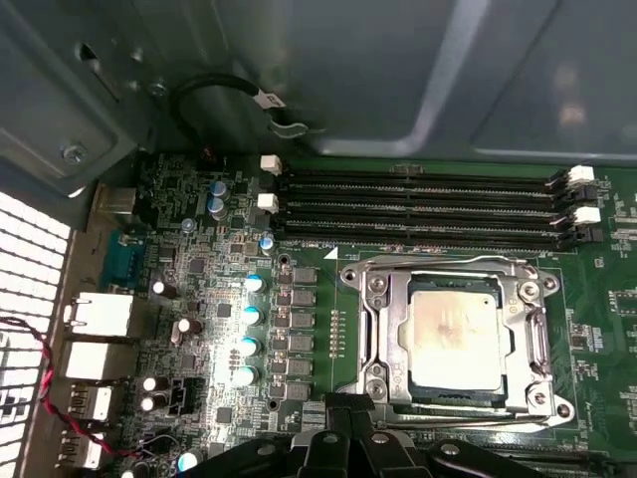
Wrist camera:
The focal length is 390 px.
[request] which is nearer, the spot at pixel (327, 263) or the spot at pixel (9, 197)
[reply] the spot at pixel (9, 197)
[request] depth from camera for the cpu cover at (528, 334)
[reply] 0.173 metres
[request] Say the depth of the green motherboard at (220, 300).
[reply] 0.188 metres
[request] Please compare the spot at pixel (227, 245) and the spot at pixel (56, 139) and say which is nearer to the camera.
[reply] the spot at pixel (56, 139)
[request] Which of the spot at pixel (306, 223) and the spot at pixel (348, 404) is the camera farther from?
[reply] the spot at pixel (306, 223)
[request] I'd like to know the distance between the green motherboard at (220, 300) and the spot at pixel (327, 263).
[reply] 0.054 metres
